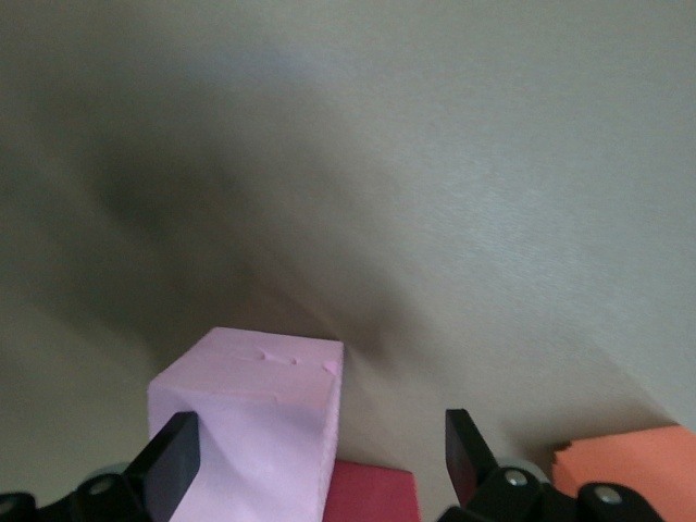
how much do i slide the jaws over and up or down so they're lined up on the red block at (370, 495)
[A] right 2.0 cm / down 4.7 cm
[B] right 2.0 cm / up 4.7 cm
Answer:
[A]
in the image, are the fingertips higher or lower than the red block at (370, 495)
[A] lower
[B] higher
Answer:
[B]
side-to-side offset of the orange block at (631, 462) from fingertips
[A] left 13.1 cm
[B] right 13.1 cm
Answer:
[B]
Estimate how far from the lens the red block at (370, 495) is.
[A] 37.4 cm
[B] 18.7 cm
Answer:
[B]
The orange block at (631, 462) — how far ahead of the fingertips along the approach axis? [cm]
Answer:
1.1 cm
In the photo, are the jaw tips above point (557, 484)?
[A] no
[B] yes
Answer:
[B]
